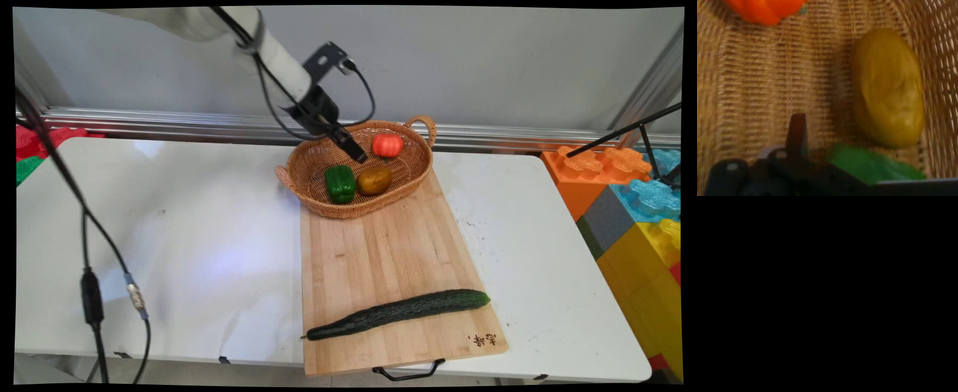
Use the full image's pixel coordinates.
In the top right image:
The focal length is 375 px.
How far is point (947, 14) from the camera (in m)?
0.319
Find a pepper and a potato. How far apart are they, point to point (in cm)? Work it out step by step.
Pepper: at (870, 165), depth ≈ 24.5 cm
Potato: at (888, 88), depth ≈ 26.8 cm
Offset in the image plane ≈ 5.0 cm
Depth offset = 26.8 - 24.5 = 2.3 cm
Distance = √(offset in the image plane² + depth offset²) = √(5.0² + 2.3²) = 5.5 cm
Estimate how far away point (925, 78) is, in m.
0.325
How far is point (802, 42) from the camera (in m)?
0.335
